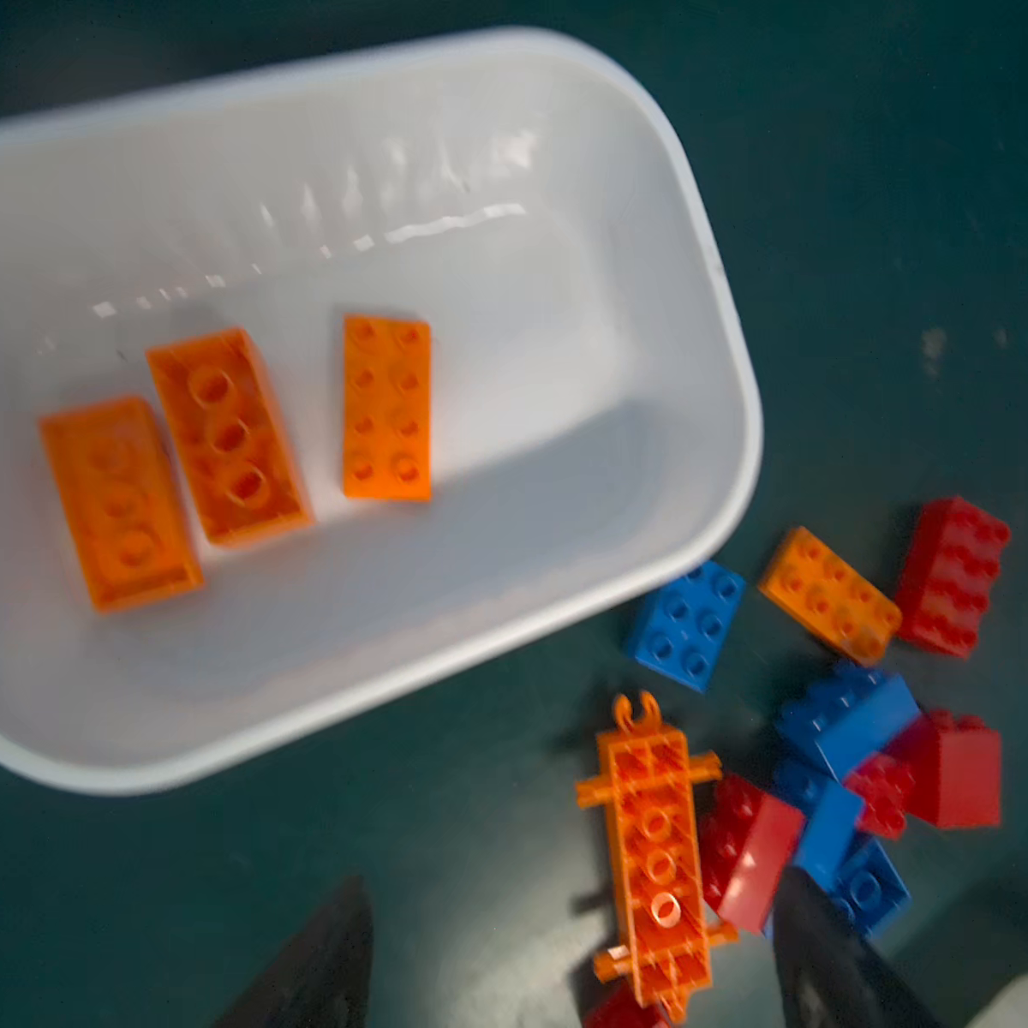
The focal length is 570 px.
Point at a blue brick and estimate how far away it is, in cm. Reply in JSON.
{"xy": [685, 618], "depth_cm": 23.5}
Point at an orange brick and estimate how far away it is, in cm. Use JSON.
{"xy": [103, 444], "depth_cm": 19.3}
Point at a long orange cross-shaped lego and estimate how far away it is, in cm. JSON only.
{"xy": [651, 773], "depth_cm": 23.0}
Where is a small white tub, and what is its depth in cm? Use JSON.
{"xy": [463, 183], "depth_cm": 20.3}
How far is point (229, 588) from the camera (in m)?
0.211
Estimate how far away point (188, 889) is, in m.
0.210
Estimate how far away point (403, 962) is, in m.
0.225
